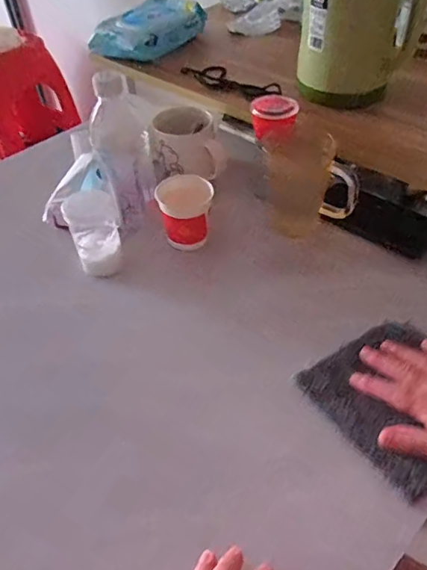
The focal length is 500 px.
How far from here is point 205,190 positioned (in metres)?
0.62

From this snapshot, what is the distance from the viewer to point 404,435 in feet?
1.39

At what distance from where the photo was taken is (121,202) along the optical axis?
23.76 inches

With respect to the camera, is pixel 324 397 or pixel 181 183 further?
pixel 181 183

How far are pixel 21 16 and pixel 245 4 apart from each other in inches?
46.50

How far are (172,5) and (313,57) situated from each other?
36.8 centimetres

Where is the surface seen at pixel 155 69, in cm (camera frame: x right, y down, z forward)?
(-9.9, -36.8, 86.5)

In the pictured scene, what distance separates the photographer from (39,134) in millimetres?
1914

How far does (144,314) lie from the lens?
0.58 metres

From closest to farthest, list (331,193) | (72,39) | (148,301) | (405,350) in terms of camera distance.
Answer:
(405,350)
(148,301)
(331,193)
(72,39)

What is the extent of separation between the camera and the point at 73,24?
183.8 cm

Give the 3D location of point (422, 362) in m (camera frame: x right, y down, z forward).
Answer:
(0.201, 0.075, 0.473)

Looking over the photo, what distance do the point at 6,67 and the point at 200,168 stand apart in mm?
1367

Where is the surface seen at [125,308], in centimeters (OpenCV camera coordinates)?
(-10.1, 2.8, 57.8)

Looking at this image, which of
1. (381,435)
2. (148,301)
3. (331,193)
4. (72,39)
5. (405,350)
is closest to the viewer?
(381,435)

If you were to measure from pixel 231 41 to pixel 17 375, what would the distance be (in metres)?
0.76

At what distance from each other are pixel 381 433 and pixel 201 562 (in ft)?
0.60

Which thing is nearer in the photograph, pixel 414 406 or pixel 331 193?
pixel 414 406

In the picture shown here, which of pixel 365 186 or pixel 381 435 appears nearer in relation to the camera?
pixel 381 435

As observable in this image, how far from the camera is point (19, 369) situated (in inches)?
20.31

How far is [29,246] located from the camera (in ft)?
2.29

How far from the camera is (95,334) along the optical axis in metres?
0.55

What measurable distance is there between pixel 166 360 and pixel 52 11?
5.823ft
